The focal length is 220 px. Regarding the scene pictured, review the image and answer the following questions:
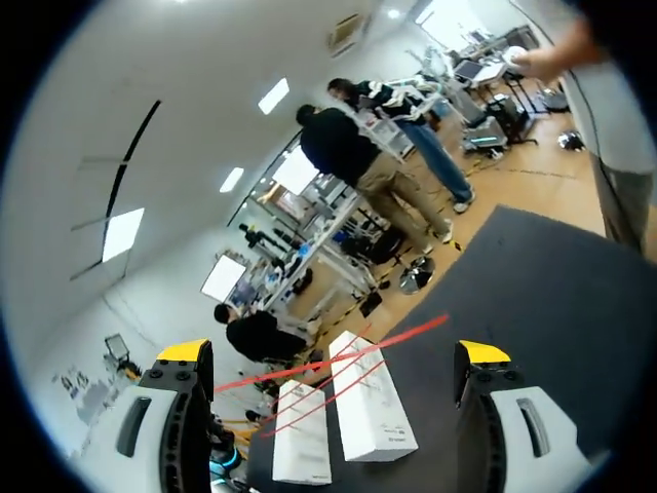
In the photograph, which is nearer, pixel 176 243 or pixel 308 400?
pixel 308 400

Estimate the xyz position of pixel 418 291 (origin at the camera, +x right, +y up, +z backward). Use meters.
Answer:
(0.667, -0.313, -1.604)

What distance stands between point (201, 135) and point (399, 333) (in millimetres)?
2882

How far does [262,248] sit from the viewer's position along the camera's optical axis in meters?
4.004

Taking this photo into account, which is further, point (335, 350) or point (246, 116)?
point (246, 116)

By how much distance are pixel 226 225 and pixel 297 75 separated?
4.580m

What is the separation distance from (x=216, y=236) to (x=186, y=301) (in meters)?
2.662

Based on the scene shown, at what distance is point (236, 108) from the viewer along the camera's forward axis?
2.230 meters

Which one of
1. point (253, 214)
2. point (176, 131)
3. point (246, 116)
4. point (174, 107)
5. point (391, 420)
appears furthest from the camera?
point (253, 214)

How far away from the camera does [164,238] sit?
9.700ft

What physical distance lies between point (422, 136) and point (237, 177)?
4174 millimetres

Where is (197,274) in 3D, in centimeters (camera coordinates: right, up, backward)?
(-254.3, -43.2, -345.3)

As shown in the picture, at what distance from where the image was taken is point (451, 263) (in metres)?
1.476

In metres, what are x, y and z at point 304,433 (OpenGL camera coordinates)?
(-0.066, -0.407, -0.353)

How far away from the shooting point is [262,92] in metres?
2.408

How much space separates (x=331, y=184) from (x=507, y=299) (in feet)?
6.798

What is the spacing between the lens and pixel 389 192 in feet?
5.048

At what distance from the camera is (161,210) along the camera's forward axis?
2.318 meters

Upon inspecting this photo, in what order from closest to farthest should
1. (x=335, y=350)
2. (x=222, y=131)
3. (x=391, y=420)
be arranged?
1. (x=391, y=420)
2. (x=335, y=350)
3. (x=222, y=131)

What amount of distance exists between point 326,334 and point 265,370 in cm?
139.9

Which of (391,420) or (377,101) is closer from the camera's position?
(391,420)

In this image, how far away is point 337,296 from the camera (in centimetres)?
267.7

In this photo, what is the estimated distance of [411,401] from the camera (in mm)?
311
